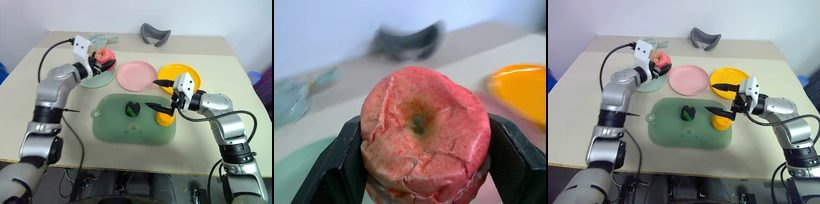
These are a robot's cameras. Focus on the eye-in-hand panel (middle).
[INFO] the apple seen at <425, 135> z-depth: 71mm
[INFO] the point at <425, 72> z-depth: 80mm
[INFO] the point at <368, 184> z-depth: 72mm
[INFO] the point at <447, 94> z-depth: 74mm
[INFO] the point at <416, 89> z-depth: 77mm
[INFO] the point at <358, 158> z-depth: 66mm
